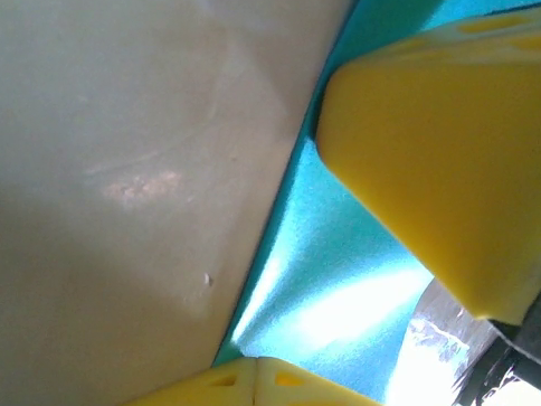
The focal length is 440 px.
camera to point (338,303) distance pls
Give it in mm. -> 108 mm.
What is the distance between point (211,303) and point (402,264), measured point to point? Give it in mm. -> 76 mm.
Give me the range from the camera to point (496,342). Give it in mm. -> 382 mm.
